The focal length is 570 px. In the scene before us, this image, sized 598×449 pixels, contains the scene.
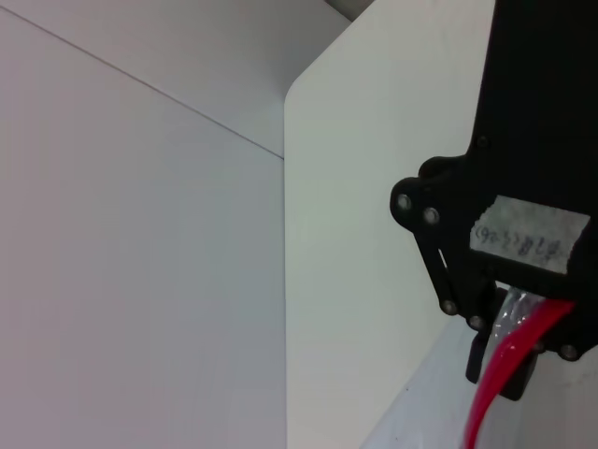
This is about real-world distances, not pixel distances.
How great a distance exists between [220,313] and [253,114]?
213 millimetres

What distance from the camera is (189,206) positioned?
483 millimetres

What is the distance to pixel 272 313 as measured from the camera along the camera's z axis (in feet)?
1.674

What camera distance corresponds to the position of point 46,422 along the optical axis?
0.354 metres

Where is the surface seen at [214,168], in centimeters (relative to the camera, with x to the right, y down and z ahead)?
(-7.1, -5.3, 51.7)

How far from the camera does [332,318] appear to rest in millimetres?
443

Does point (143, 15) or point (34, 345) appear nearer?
point (34, 345)

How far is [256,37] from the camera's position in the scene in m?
0.605

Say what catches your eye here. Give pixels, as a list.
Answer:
- zipper [491,392]

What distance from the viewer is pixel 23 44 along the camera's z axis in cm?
43.0

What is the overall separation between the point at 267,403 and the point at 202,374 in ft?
0.220

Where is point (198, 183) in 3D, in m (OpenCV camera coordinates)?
(-0.083, -0.038, 0.498)

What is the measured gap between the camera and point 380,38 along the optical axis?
1.585ft

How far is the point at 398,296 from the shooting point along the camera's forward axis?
1.233ft

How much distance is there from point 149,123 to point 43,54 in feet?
0.305

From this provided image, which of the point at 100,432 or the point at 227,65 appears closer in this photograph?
the point at 100,432

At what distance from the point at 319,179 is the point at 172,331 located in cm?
18.6
